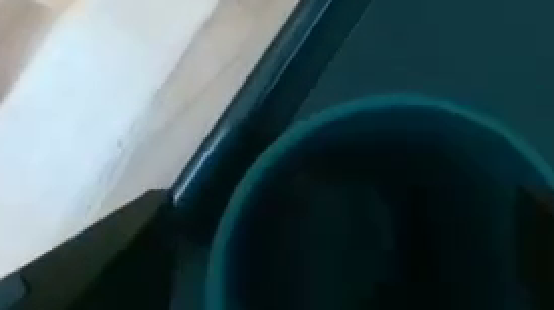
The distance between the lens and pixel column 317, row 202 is 0.24 meters.
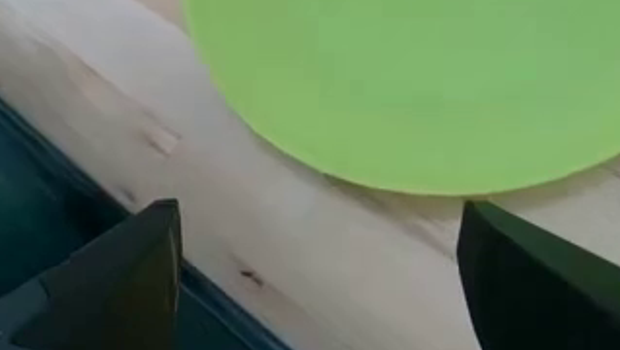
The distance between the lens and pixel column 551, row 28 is 0.26 meters.
